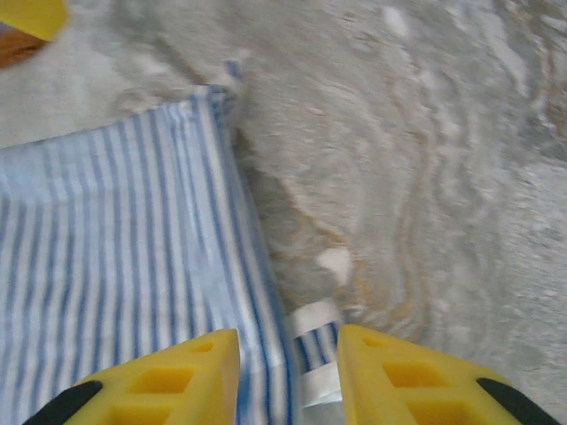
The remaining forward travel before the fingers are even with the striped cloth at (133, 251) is 0.097 metres.
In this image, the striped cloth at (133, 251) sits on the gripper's left.
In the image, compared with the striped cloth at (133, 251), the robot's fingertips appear lower.
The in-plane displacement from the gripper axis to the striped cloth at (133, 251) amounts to 0.086 metres left and 0.031 metres down.
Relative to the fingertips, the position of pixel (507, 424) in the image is lower.
